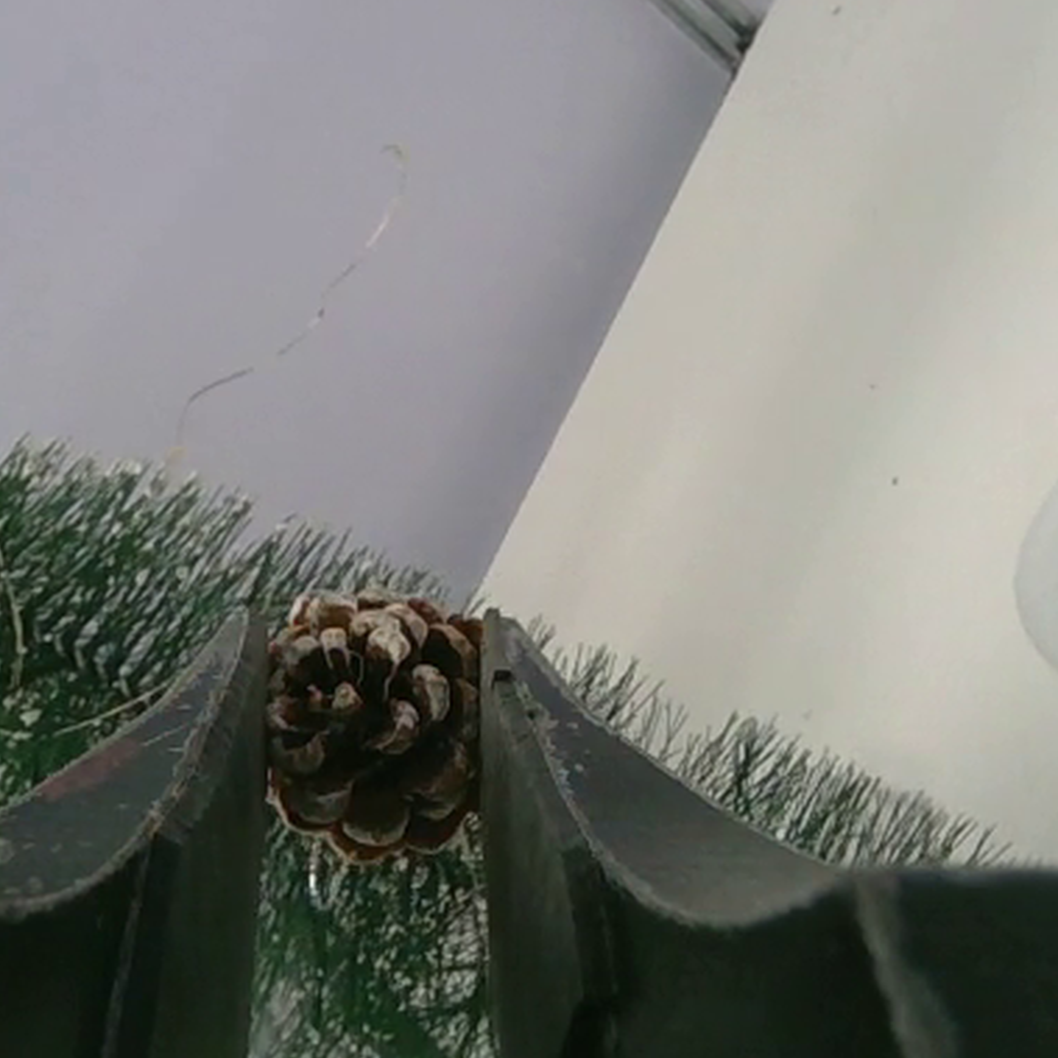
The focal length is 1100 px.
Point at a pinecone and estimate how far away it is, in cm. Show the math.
Location: (375, 668)
Endpoints: (370, 861), (377, 593)
Size in the image = sqrt((377 - 370)^2 + (861 - 593)^2) = 268 px
True size ≈ 3.5 cm
Depth = focal length * true size / size in the image = 1100 * 3.5 / 268 = 14.4 cm
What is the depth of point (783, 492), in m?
0.533
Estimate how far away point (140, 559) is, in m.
0.198
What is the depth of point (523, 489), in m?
0.814
